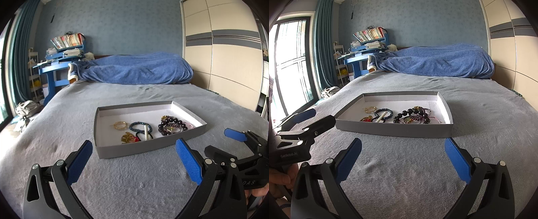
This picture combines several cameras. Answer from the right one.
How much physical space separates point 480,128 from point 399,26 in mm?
1962

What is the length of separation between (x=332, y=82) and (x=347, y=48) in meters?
0.84

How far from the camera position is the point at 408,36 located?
57.54 inches

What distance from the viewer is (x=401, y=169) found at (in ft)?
0.47

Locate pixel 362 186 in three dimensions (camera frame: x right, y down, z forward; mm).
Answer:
(-59, 112, 115)

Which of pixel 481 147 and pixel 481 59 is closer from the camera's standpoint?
pixel 481 147

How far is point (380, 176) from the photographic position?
13.2 centimetres

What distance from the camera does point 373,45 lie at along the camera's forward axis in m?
1.18

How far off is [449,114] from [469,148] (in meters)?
0.09

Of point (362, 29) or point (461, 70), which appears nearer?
point (461, 70)

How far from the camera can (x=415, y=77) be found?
81.8cm

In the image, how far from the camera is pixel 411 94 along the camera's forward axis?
0.36 m

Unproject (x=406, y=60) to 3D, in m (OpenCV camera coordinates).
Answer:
(0.043, -0.532, 1.009)

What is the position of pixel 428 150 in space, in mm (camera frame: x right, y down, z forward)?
(49, 72, 175)

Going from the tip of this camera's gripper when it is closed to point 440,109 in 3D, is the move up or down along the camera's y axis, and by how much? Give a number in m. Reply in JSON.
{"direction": "up", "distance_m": 0.040}

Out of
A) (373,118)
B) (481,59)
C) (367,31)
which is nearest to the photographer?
(373,118)

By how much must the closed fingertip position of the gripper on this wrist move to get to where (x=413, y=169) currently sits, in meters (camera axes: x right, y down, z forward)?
(0.017, 0.055, 0.014)

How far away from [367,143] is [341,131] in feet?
0.33

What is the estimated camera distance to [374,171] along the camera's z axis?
141mm

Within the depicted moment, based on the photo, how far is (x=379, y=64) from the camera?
1.04 m

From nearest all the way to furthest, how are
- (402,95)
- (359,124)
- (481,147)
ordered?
(481,147)
(359,124)
(402,95)

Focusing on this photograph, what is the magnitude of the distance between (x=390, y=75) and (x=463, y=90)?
0.67 metres

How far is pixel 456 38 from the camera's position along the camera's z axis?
4.183ft

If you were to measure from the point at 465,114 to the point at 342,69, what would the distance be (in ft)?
7.72

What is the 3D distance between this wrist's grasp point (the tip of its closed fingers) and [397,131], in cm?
7.5

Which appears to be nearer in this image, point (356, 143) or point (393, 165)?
point (356, 143)

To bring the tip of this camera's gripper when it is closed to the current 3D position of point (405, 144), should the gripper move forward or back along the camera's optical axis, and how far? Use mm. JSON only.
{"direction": "forward", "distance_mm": 64}
